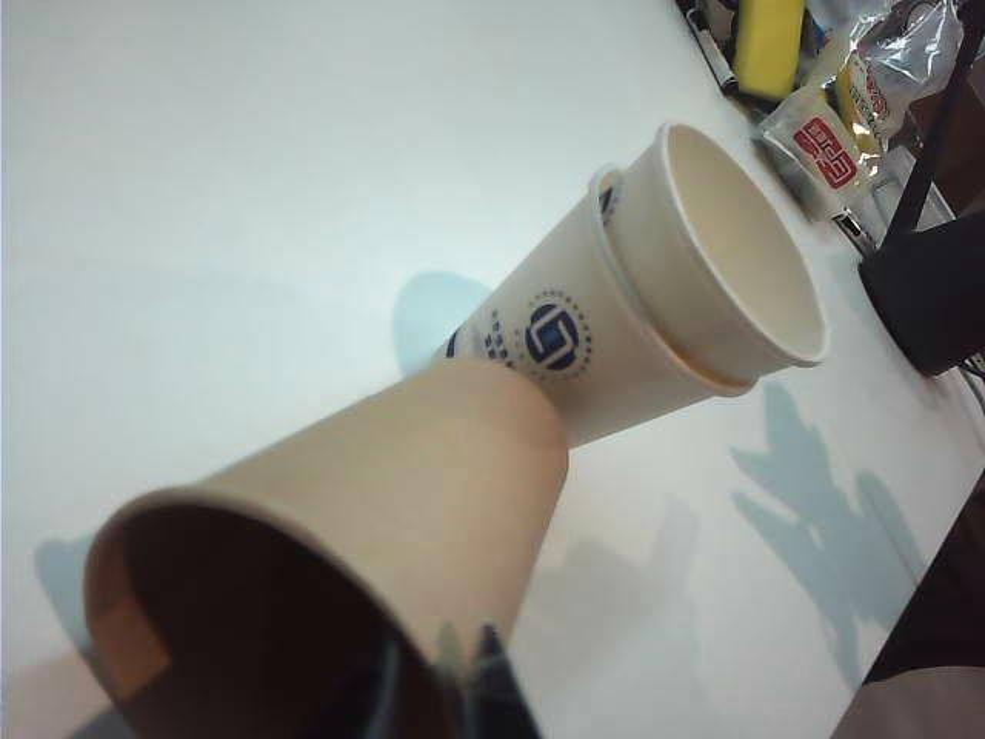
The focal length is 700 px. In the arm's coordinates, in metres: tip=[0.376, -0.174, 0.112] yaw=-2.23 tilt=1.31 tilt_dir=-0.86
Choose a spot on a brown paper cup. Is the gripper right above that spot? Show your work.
Brown paper cup: pixel (240, 585)
Where the gripper would land: (422, 658)
Offset right in the picture ≈ -0.007 m
Offset up in the picture ≈ 0.032 m
Picture right, in the arm's axes = (cos(yaw), sin(yaw)) = (cos(-2.23), sin(-2.23)) = (-0.612, -0.790)
Picture up, in the arm's axes = (-sin(yaw), cos(yaw)) = (0.790, -0.612)
Move = offset right × picture right + offset up × picture up = -0.007 × (-0.612, -0.790) + 0.032 × (0.790, -0.612) = (0.030, -0.014) m
Goal = tip + move = (0.376, -0.174) + (0.030, -0.014) = (0.406, -0.188) m
Length of the move = √(0.030² + (-0.014)²) = 0.033 m
Lined up (within 0.02 m)? 0.033 ≥ 0.02, so no
